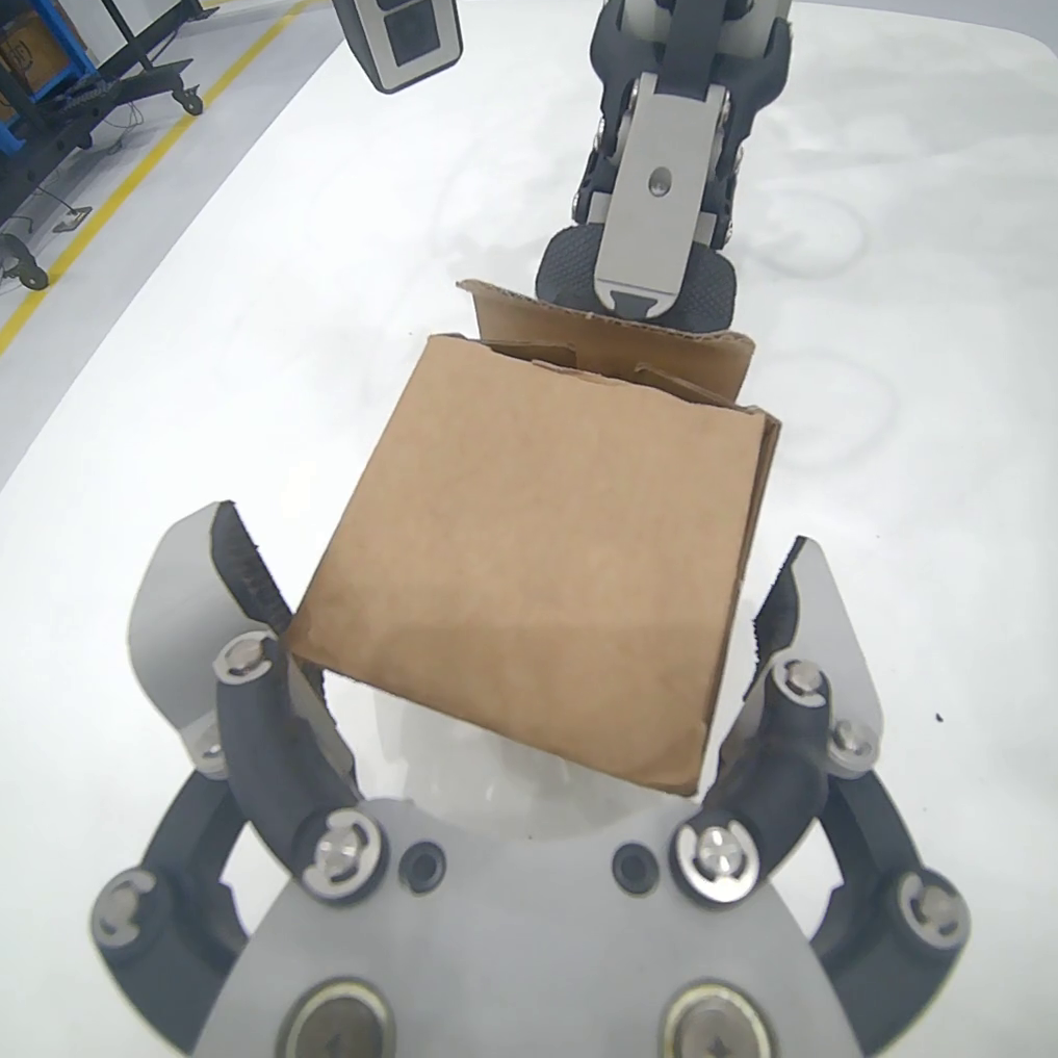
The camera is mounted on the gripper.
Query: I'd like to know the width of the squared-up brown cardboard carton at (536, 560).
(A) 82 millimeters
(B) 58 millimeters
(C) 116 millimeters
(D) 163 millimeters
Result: A
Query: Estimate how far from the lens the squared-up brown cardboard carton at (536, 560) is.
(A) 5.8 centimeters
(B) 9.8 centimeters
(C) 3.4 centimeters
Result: B
